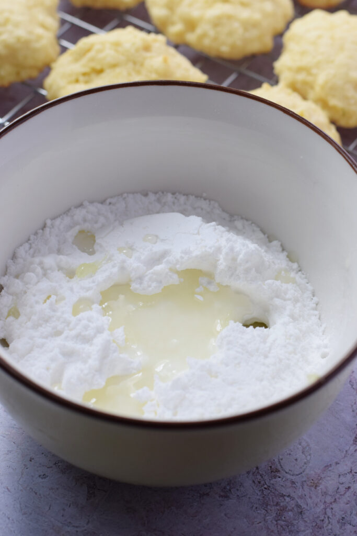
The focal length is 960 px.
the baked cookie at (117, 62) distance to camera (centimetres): 40
